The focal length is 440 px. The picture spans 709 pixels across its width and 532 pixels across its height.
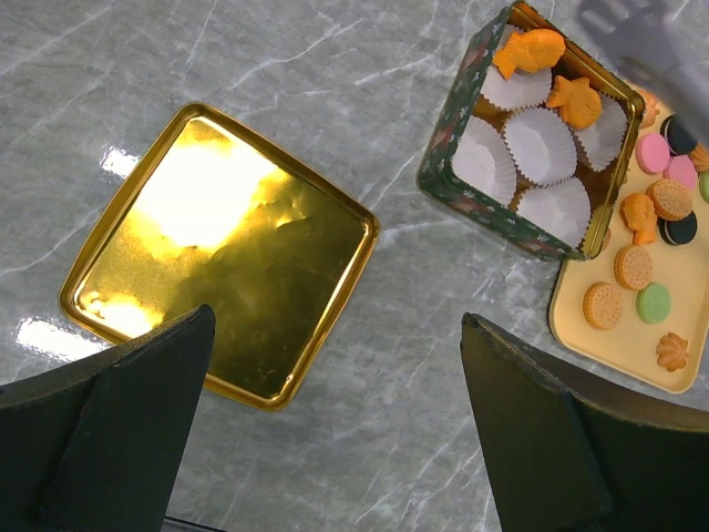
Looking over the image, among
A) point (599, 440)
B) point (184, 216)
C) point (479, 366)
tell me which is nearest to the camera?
point (599, 440)

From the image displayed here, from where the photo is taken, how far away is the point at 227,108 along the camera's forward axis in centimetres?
32.8

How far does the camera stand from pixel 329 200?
0.350 meters

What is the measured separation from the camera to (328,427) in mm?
351

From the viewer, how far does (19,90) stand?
0.283 meters

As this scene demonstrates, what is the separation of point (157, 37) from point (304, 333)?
0.800 feet

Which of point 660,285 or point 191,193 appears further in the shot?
point 660,285

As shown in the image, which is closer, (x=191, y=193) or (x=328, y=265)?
(x=191, y=193)

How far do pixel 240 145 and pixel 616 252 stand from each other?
1.295 feet

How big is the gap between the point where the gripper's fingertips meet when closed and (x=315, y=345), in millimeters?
201

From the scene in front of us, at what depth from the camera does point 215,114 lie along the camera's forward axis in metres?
0.316

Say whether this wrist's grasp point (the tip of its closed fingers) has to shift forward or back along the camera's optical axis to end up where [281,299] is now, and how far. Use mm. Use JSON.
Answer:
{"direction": "forward", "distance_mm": 188}

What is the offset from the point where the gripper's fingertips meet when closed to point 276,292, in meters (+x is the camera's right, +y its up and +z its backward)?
(-0.053, 0.000, -0.187)

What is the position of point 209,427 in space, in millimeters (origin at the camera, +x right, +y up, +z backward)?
(-106, -118, -320)

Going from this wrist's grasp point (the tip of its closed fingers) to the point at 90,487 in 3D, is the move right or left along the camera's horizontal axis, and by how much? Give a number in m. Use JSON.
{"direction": "left", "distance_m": 0.044}

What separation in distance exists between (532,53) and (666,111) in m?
0.223

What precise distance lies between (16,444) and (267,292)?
0.890 ft

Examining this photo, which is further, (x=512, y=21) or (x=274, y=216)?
(x=512, y=21)

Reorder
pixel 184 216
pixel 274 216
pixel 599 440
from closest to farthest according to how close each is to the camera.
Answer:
pixel 599 440
pixel 184 216
pixel 274 216

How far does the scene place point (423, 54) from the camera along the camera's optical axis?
38.5 cm

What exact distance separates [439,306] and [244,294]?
0.170 meters

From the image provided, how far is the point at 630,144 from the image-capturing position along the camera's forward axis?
0.412m

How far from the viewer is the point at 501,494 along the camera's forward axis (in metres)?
0.108

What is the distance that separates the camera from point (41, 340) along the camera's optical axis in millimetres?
285

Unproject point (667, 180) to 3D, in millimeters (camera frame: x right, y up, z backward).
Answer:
(342, 97, -466)

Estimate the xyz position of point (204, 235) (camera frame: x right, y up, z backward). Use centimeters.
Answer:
(-10.9, 2.5, -31.9)
